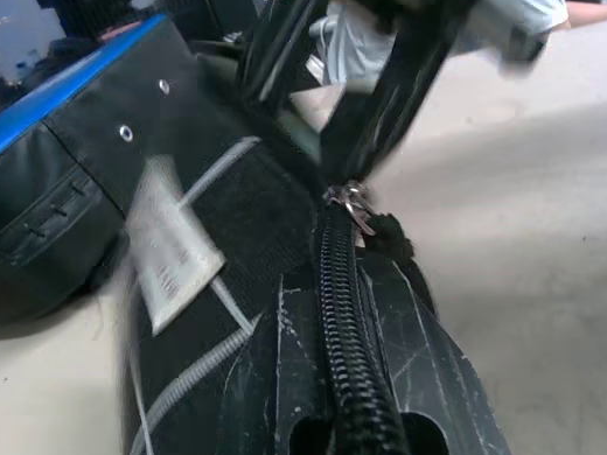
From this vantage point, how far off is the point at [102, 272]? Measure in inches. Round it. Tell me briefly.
13 in from the camera.
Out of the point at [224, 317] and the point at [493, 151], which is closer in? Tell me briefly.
The point at [224, 317] is nearer the lens.
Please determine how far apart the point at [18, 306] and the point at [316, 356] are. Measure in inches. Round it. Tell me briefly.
Somewhere around 12 in.
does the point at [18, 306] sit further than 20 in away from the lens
No
